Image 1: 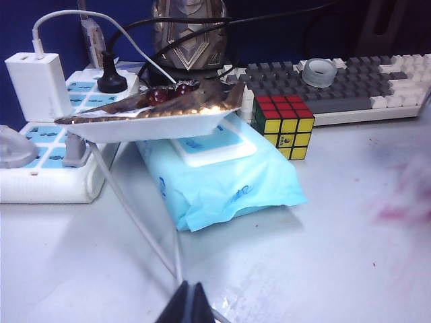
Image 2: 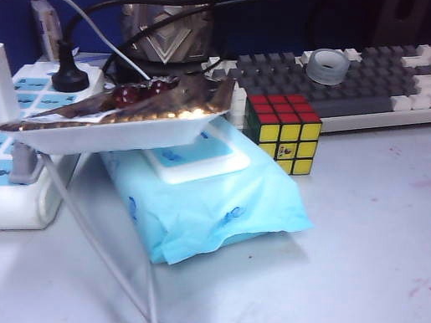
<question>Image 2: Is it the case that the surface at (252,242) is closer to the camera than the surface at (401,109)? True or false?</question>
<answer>True.</answer>
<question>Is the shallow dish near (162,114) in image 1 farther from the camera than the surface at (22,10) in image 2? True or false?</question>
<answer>False.</answer>
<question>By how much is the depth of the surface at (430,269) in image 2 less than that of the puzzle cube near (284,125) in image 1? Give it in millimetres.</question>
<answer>59 mm.</answer>
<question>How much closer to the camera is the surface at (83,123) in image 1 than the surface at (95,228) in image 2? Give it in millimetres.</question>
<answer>76 mm.</answer>
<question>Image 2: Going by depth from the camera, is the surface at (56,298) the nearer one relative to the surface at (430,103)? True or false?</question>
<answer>True.</answer>
